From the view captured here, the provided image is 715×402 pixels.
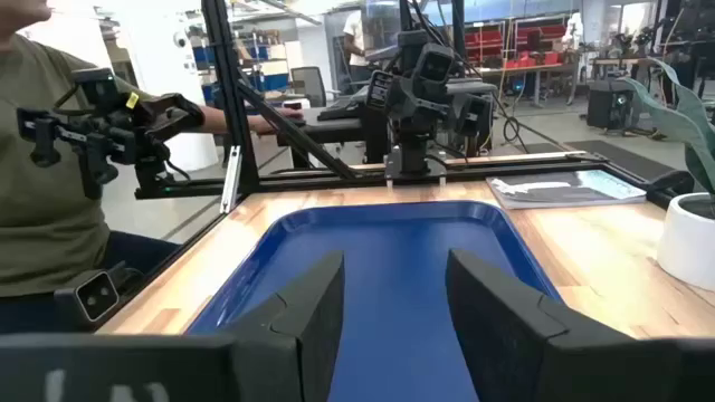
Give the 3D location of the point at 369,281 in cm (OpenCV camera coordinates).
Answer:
(1.0, 9.4, 43.4)

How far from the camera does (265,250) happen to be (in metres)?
0.520

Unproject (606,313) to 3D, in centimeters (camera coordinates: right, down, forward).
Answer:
(23.0, 10.3, 33.6)

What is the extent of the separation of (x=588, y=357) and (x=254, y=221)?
2.207ft

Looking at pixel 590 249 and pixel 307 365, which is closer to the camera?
pixel 307 365

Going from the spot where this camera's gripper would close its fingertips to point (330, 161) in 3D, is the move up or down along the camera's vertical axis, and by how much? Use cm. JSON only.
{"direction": "up", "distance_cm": 11.1}

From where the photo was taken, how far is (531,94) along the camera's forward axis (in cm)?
462.2

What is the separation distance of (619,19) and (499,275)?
5430mm

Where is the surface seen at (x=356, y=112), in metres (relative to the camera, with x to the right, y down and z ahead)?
(-0.014, -0.327, 1.306)

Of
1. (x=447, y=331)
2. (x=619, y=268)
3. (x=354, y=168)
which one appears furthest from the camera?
(x=354, y=168)

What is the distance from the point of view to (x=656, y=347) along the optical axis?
0.038m

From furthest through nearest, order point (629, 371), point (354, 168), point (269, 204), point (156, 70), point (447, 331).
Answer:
point (156, 70), point (354, 168), point (269, 204), point (447, 331), point (629, 371)

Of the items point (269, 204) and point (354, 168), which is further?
point (354, 168)

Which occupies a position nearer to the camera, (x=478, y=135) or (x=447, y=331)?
(x=447, y=331)

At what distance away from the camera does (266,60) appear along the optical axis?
4.942 meters

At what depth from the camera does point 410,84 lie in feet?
1.824

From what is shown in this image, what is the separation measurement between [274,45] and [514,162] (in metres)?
4.841

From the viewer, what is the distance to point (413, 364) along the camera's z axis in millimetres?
307

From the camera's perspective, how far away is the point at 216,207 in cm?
80.5

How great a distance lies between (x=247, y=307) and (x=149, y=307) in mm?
132

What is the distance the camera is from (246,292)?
442 mm

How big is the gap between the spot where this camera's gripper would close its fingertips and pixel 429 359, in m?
0.237

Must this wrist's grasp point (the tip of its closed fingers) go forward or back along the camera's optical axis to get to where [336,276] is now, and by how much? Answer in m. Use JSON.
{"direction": "back", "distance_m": 0.022}

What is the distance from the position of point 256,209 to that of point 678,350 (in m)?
0.756

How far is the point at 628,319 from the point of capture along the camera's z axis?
0.325m

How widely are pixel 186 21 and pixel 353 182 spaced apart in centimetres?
381.8

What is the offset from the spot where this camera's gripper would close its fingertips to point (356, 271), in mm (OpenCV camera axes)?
(-15, 69, 352)
